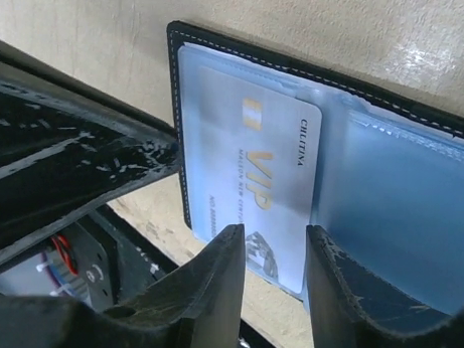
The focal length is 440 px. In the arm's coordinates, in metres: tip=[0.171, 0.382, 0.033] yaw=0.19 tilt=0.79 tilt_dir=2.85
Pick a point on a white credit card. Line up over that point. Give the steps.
White credit card: at (254, 155)
Going straight down, the gripper lands at: (303, 217)
Offset right in the picture: about -0.022 m
Offset up in the picture: about 0.018 m
Picture right, in the arm's axes = (cos(yaw), sin(yaw)) = (cos(0.19), sin(0.19)) = (0.982, 0.189)
Picture up, in the arm's axes = (-sin(yaw), cos(yaw)) = (-0.189, 0.982)
Move = offset right * picture right + offset up * picture up = -0.022 * (0.982, 0.189) + 0.018 * (-0.189, 0.982) = (-0.025, 0.014) m
New position = tip + move = (0.171, 0.382) + (-0.025, 0.014) = (0.146, 0.396) m
Length of the move = sqrt((-0.025)^2 + 0.014^2) = 0.029 m
Already lined up (within 0.02 m)? 0.029 >= 0.02, so no
